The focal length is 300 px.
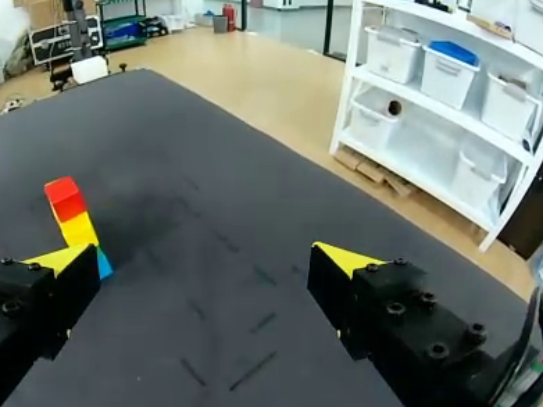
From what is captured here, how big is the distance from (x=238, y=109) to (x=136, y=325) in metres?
2.004

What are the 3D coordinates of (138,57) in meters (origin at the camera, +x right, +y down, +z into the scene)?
(-1.507, -1.656, 2.816)

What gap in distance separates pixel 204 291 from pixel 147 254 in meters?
0.085

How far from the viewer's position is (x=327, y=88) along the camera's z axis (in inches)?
97.61

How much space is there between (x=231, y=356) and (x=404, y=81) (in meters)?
1.398

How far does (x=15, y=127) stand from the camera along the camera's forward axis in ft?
1.551

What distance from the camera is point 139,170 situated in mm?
437

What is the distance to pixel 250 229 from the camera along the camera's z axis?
379 millimetres

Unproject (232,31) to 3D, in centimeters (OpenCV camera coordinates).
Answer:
(-50.0, -249.9, 373.7)

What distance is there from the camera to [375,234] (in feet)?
1.281

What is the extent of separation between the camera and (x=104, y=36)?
9.213 feet

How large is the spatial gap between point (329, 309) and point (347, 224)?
1.023ft

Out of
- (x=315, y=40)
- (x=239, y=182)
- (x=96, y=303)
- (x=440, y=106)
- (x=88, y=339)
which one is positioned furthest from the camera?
(x=315, y=40)

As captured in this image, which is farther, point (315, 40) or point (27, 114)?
point (315, 40)

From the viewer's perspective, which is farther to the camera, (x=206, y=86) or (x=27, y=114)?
(x=206, y=86)

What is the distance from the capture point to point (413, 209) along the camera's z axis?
146.9cm

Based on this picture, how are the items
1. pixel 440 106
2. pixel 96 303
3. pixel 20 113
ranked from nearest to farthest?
pixel 96 303 < pixel 20 113 < pixel 440 106

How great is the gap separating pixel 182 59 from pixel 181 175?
291.8 centimetres

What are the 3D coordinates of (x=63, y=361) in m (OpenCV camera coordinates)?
(-0.193, 0.177, 0.212)

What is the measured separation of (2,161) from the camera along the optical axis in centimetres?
39.1

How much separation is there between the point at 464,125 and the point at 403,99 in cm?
38.9

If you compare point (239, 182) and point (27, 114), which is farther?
point (27, 114)

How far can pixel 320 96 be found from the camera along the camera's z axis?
2.334 m
